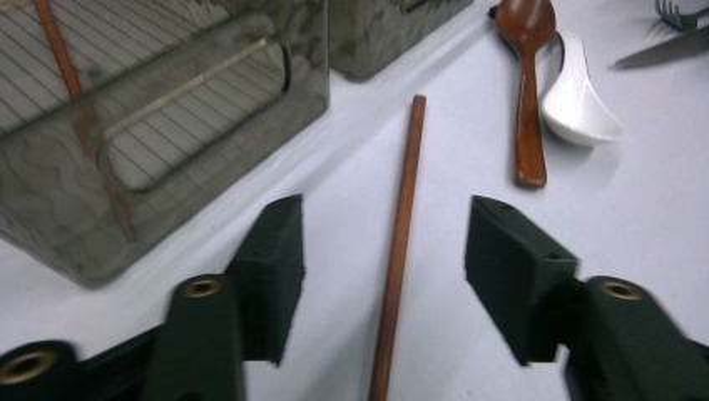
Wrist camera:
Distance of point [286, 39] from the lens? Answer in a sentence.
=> From the look of it, point [286, 39] is 152 millimeters from the camera.
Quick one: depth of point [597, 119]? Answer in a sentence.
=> The distance between the lens and point [597, 119] is 202 millimeters.
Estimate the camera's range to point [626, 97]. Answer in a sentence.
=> Along the camera's viewing axis, point [626, 97] is 230 millimeters out.
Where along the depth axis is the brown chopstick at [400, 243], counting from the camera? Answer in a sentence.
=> In camera coordinates, the brown chopstick at [400, 243] has a depth of 163 millimeters.
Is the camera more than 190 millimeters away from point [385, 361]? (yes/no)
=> No.
